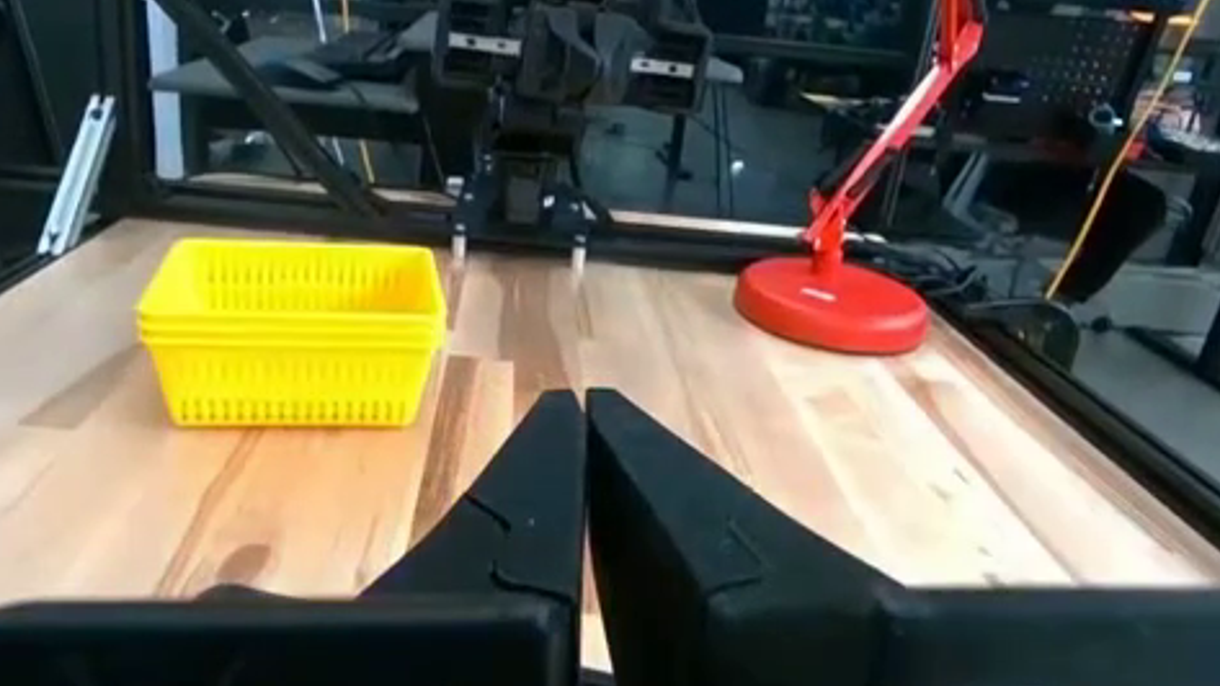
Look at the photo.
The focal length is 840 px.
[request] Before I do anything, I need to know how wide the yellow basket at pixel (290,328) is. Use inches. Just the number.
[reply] 5.8
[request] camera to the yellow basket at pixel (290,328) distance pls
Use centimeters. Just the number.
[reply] 41.7
